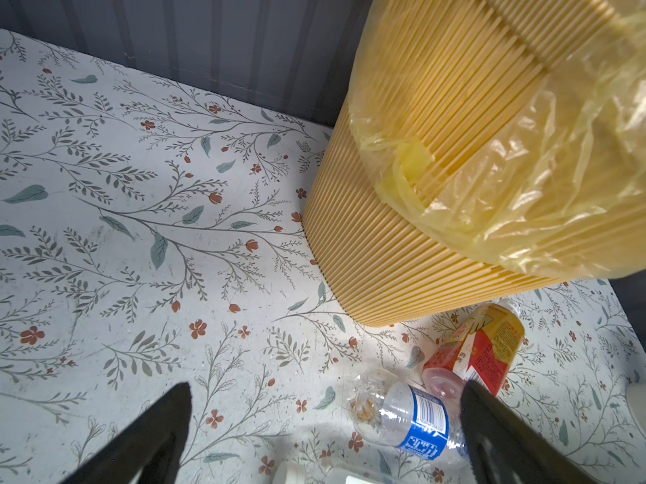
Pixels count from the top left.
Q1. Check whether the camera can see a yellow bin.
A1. Yes

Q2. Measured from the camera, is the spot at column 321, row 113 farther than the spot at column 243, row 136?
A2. Yes

